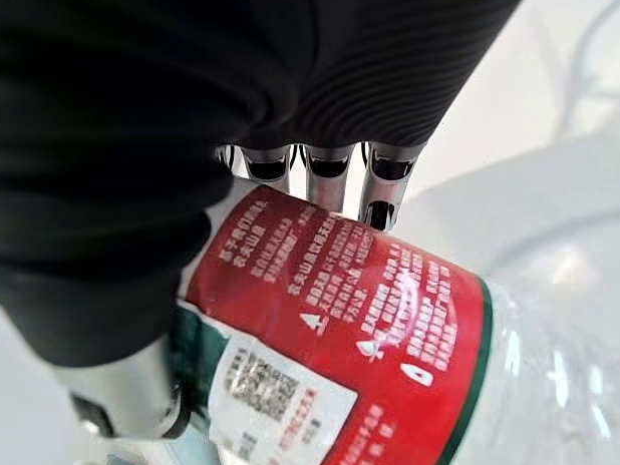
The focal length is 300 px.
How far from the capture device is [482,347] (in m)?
0.078

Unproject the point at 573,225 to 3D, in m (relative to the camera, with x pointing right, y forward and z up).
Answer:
(0.128, 0.150, 0.003)

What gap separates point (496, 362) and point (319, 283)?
0.161ft

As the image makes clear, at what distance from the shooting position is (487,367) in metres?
0.075

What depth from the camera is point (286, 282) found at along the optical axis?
3.07 inches

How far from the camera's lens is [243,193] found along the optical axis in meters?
0.090

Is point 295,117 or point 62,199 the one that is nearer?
point 62,199

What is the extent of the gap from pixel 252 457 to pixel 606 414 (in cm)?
8.5

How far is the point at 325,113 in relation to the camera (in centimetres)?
6.6

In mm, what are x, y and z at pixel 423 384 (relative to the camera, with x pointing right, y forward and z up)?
(27, 71, -36)

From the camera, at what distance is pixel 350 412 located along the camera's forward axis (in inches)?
2.68

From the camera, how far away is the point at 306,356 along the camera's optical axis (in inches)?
2.79

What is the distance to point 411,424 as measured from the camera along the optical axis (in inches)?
2.67

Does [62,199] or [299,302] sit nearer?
[62,199]

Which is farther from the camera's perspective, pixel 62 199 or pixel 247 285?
pixel 247 285

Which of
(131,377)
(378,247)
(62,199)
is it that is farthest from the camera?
(378,247)

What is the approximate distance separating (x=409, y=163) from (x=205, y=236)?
0.255ft

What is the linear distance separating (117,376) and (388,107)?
0.080 m

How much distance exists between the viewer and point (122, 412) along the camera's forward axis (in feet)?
0.218

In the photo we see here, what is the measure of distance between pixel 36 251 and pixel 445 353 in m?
0.085

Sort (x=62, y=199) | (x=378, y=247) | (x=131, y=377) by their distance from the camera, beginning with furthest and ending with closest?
(x=378, y=247)
(x=131, y=377)
(x=62, y=199)

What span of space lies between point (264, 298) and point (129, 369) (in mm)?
32

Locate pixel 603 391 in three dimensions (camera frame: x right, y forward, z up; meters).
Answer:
(0.069, 0.069, -0.037)
